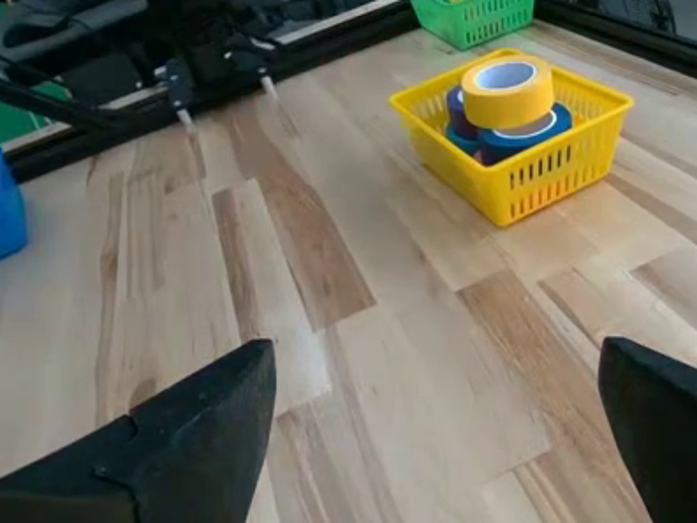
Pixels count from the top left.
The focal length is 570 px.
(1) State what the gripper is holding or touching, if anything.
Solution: The gripper is not holding anything.
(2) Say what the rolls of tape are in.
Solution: a yellow basket
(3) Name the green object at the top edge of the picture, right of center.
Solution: a green plastic basket
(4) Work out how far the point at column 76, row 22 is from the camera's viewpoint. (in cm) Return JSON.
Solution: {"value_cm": 104.2}
